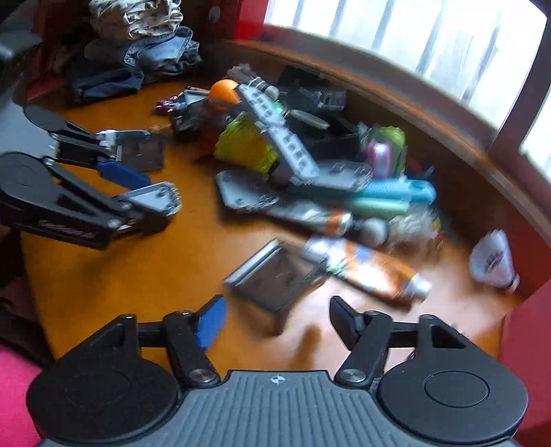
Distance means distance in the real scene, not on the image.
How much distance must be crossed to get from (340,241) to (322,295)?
0.058 metres

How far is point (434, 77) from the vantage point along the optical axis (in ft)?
1.300

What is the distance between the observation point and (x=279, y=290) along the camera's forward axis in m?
0.170

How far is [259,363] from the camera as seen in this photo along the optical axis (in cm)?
15.1

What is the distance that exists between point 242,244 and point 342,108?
0.840ft

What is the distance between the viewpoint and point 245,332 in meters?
0.163

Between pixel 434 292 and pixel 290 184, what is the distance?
184 mm

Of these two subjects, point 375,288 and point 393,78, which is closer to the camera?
point 375,288

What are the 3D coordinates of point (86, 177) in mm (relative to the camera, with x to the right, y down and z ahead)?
(-214, -69, 220)

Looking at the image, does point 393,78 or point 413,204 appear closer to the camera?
point 413,204

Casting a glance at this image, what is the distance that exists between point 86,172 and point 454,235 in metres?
0.470

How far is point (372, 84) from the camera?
361 mm

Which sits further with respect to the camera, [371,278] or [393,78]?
[393,78]

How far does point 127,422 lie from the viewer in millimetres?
35

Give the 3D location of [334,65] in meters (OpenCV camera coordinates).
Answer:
(0.108, -0.339, 0.406)

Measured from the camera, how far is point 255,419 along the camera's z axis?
43 millimetres

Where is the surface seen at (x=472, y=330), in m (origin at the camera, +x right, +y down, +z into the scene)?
(0.202, 0.095, 0.198)

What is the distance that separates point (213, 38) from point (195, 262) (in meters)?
0.553

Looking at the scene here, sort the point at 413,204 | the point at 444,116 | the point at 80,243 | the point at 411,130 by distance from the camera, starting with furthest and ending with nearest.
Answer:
the point at 444,116, the point at 411,130, the point at 413,204, the point at 80,243

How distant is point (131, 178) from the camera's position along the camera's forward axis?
0.198 m

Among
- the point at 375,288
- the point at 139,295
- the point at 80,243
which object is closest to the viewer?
the point at 80,243

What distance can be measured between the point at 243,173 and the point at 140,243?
0.125 metres

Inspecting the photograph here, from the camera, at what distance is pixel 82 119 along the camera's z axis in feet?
0.984
